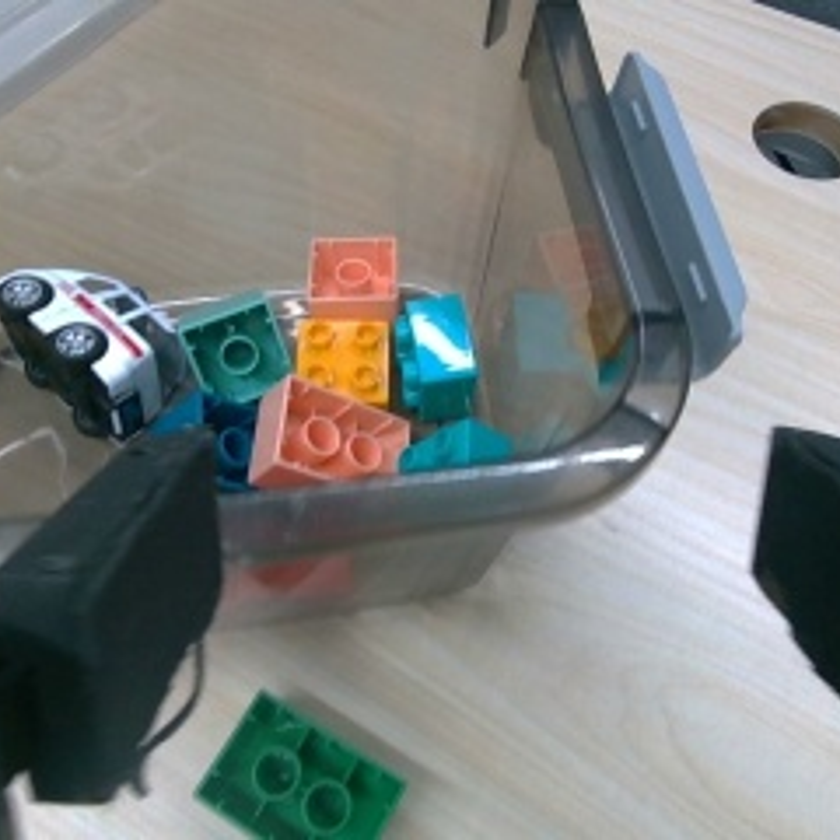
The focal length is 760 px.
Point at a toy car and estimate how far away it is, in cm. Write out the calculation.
Position in the image: (92, 337)
Edge pixels: (20, 270), (159, 409)
Apparent size = √((159 - 20)² + (409 - 270)²) = 197 px
Actual size ≈ 6.3 cm
Depth = focal length · actual size / apparent size = 760 · 6.3 / 197 = 24.3 cm
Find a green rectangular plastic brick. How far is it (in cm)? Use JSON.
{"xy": [295, 789], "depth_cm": 20.5}
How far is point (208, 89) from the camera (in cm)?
35.4
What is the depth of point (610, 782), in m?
0.22
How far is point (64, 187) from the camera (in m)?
0.33
